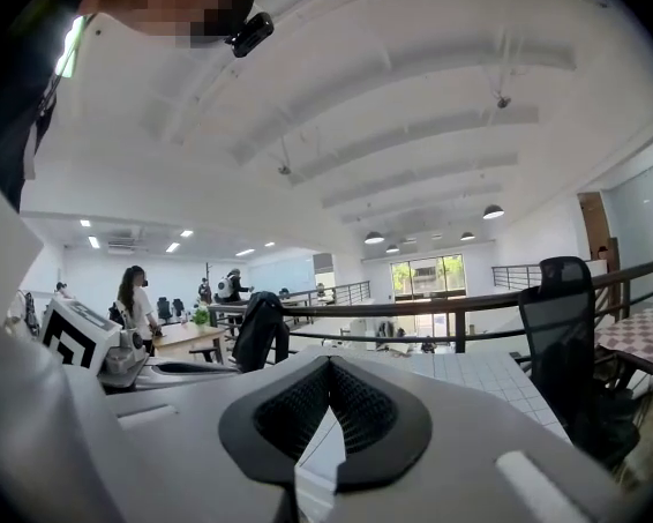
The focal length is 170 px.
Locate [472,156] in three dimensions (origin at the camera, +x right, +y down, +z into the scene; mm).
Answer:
(3052, -2259, 2710)

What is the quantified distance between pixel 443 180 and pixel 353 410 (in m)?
4.874

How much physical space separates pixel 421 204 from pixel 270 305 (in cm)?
473.4

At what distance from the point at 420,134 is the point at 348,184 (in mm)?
1930

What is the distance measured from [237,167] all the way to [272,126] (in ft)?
3.491

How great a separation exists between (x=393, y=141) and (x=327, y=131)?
1.216 meters

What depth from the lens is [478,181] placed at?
330.4 centimetres

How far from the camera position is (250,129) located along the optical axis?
212.0cm

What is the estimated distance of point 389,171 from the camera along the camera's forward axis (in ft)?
11.623

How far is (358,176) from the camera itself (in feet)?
12.220

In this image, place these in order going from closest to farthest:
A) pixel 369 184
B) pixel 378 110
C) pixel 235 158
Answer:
1. pixel 378 110
2. pixel 235 158
3. pixel 369 184

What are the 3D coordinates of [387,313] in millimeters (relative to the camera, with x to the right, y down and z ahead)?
(377, 323, 1022)

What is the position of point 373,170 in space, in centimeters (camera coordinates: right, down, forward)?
(101.1, -200.4, 351.2)

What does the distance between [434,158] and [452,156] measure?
1.325 ft

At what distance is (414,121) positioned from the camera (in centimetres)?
226.7

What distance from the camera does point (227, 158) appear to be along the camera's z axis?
2507mm

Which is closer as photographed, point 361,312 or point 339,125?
point 361,312

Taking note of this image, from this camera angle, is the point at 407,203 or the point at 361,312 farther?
the point at 407,203

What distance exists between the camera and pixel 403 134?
2.556 m

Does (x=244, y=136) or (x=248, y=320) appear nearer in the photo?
(x=248, y=320)

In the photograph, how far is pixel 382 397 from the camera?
2.34 inches

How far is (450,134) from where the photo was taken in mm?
2323

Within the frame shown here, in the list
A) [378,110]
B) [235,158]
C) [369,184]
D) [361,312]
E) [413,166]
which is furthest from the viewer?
[369,184]
